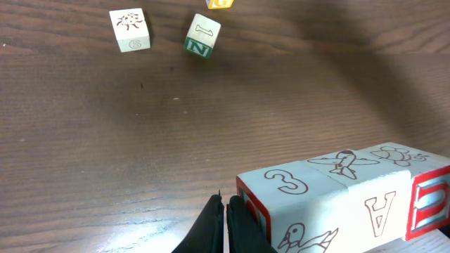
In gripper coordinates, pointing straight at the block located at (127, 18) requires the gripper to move up.
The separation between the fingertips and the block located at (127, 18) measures 20.7 cm.
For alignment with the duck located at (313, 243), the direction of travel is right.
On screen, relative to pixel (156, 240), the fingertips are higher.
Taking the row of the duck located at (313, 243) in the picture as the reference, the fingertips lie above it.
